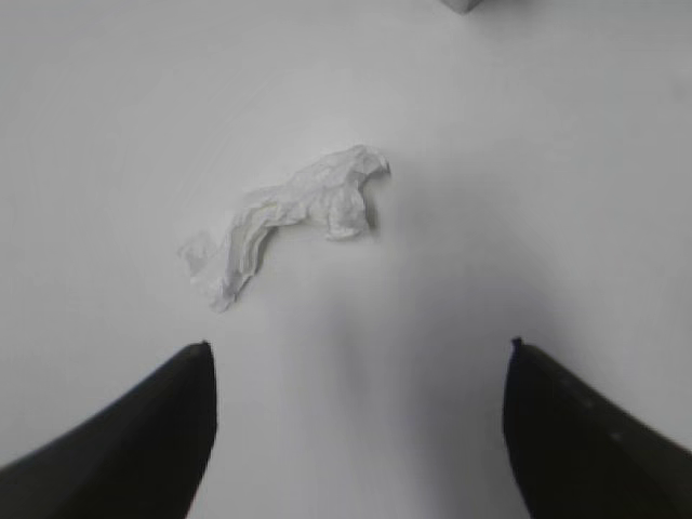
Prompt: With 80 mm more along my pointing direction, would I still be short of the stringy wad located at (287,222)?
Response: yes

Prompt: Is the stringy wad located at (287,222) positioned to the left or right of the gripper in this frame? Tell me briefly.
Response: From what I can see, left.

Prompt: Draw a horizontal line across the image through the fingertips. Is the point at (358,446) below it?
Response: Yes.

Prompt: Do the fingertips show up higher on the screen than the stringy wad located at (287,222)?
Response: No.

